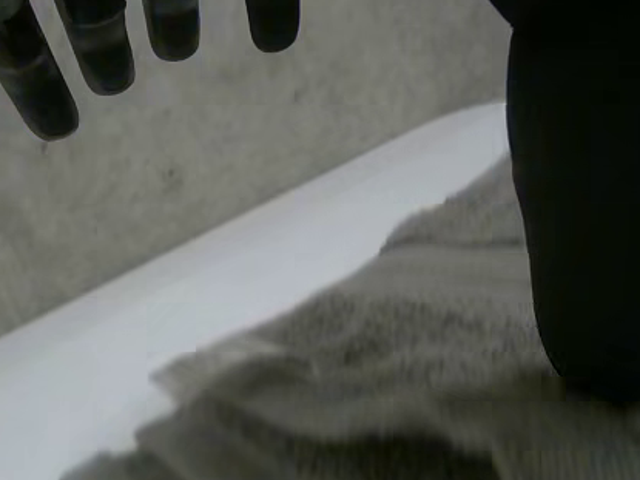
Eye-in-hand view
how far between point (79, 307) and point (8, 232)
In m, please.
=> They're about 0.100 m apart.
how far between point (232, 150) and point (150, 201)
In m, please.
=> They're about 0.120 m apart.
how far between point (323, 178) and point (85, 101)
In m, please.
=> They're about 0.297 m apart.
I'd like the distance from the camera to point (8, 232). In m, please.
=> Roughly 0.575 m.
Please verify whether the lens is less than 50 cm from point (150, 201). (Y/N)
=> N.
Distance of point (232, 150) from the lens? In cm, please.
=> Approximately 72.1 cm.
